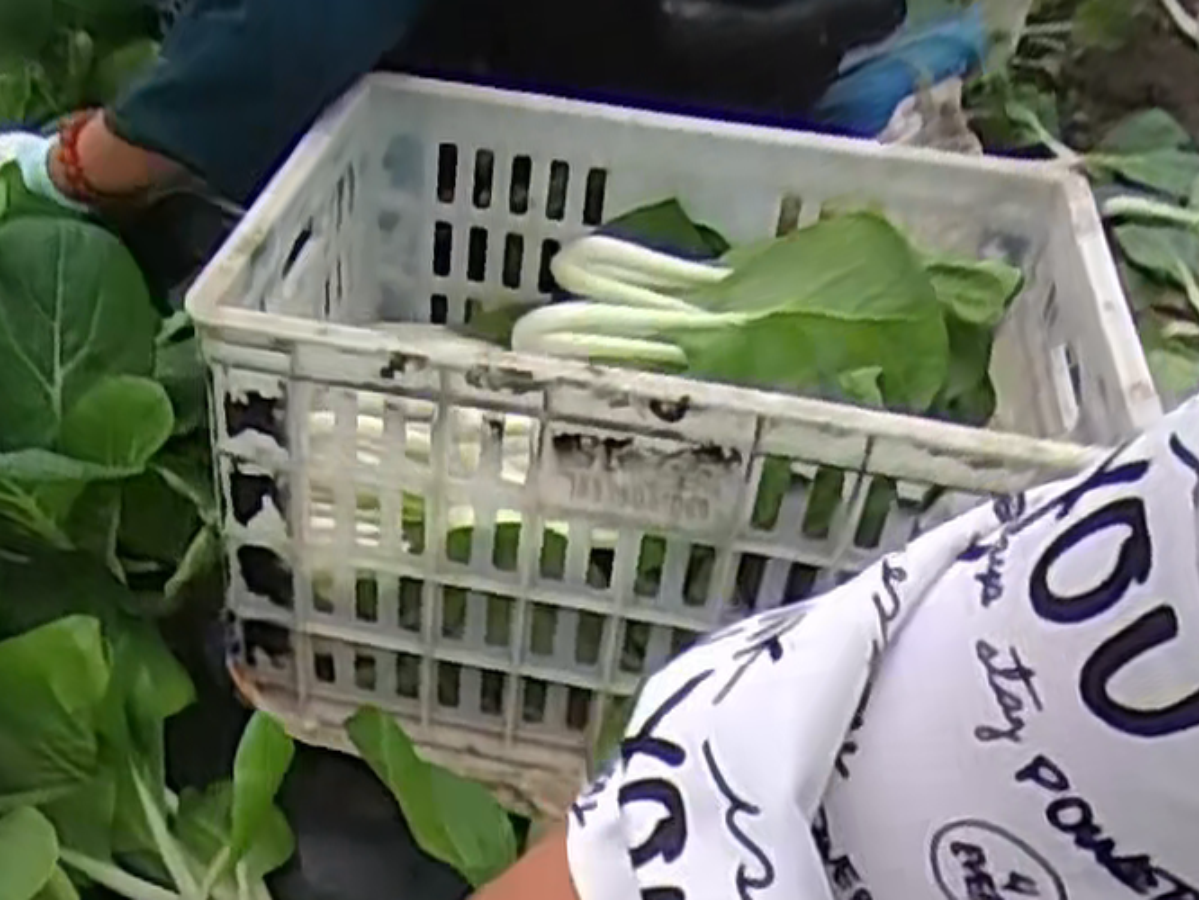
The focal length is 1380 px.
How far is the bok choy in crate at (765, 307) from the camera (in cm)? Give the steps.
Opposite edges: (550, 259), (992, 333)
True span: about 28.6 cm
Span in pixels = sqrt((992 - 550)^2 + (333 - 259)^2) = 448 px
Depth = focal length * true span / span in pixels = 1380 * 28.6 / 448 = 88.1 cm
